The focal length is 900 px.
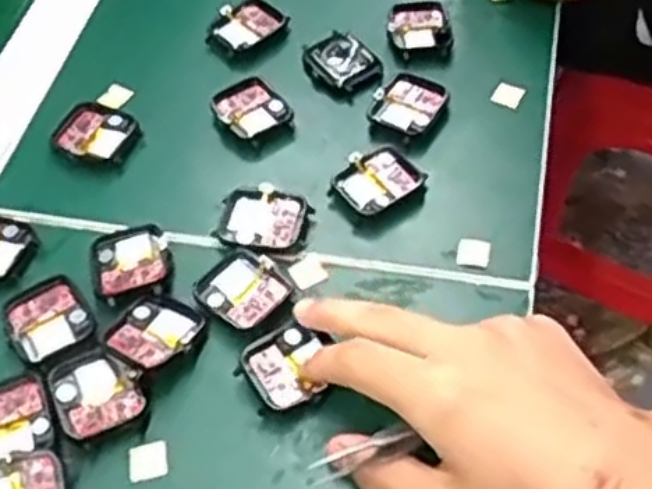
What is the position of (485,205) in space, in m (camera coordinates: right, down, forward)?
(0.085, -0.021, 0.475)

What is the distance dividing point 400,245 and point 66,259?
170 mm

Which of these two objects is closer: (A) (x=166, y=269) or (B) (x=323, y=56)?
(A) (x=166, y=269)

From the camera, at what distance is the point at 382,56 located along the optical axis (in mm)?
542

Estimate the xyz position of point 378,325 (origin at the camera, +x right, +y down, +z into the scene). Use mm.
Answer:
(23, 34, 388)

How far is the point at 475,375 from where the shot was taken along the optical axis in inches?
13.97

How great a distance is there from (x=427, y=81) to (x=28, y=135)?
23.2cm

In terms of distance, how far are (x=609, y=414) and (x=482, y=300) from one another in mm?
103

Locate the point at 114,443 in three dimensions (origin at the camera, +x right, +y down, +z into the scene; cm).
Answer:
(-9.4, 8.8, 41.8)

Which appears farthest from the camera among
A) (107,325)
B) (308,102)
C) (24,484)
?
(308,102)

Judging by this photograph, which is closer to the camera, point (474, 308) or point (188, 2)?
point (474, 308)

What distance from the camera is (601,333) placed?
1337 millimetres

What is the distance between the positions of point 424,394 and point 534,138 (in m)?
0.205

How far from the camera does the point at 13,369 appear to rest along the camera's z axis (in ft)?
1.420

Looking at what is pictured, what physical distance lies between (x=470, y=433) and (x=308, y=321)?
4.02 inches

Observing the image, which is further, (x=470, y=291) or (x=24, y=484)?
(x=470, y=291)

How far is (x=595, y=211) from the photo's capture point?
146.7cm

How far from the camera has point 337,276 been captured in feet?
1.502

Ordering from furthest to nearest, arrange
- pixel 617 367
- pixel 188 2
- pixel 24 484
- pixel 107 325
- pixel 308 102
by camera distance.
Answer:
1. pixel 617 367
2. pixel 188 2
3. pixel 308 102
4. pixel 107 325
5. pixel 24 484

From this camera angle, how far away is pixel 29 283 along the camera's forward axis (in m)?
0.463

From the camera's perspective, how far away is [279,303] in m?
0.442

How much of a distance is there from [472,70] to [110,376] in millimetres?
267

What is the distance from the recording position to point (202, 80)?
536 millimetres
